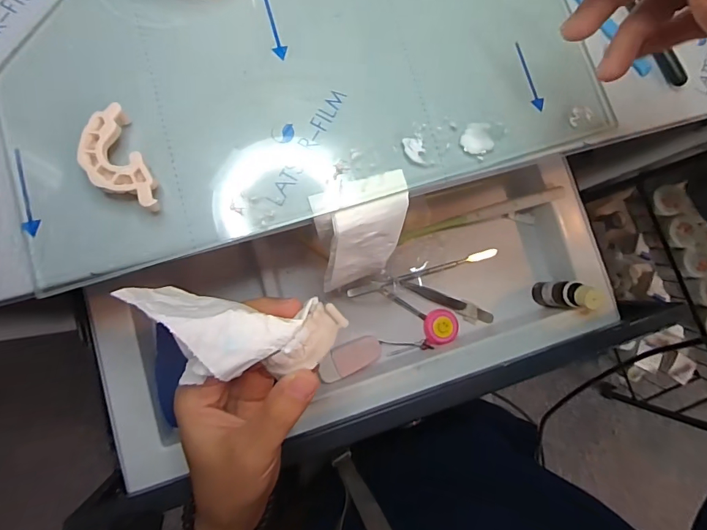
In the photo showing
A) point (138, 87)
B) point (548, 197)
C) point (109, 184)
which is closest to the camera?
point (109, 184)

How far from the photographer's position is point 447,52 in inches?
10.18

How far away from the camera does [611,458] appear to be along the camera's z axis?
1108 mm

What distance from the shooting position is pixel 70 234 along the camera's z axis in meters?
0.224

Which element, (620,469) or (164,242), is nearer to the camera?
(164,242)

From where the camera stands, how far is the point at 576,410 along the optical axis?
1.129 meters

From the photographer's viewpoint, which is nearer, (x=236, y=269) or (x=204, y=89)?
(x=204, y=89)

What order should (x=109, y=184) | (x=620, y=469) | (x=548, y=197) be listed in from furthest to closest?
(x=620, y=469), (x=548, y=197), (x=109, y=184)

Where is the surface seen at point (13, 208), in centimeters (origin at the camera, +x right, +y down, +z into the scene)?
(-17.8, -3.0, 22.2)

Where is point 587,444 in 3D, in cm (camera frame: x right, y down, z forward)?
(58.8, 44.5, 112.1)

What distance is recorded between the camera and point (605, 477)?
1.105m

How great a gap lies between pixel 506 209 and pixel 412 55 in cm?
21.0

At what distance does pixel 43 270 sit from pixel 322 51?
195 mm

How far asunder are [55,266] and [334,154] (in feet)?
0.522

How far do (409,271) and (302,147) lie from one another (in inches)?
8.18

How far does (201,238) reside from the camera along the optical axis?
0.232 m

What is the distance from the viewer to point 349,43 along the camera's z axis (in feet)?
0.826

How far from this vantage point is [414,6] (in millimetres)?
259

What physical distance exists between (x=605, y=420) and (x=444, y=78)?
1.154 meters

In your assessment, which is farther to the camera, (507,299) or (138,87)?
(507,299)

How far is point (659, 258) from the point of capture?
0.807 m

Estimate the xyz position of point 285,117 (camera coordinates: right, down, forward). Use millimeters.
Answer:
(-40, -86, 243)

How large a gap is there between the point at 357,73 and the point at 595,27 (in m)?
0.127
